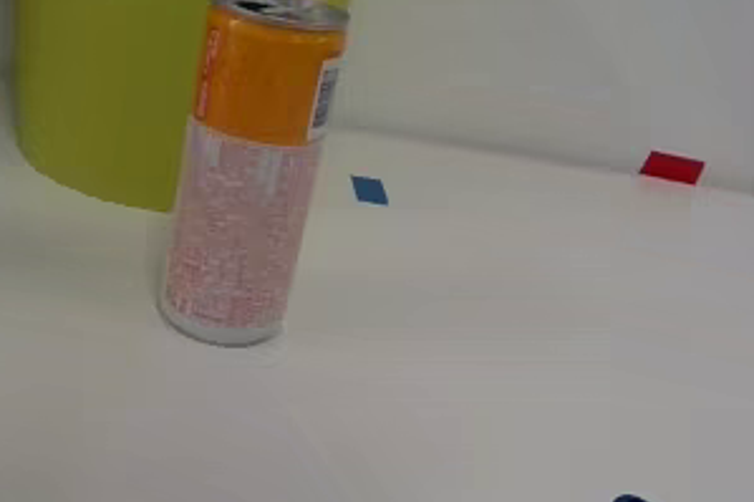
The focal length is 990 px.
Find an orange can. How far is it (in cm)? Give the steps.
Pixel: (253, 162)
Edge pixels: (182, 153), (315, 180)
Apparent size = √((315 - 182)² + (180 - 153)²) = 136 px
Physical size ≈ 5.1 cm
Depth = focal length × physical size / apparent size = 990 × 5.1 / 136 = 37.1 cm
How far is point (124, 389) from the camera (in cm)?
35.7
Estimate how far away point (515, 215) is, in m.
0.584
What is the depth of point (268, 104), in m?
0.348
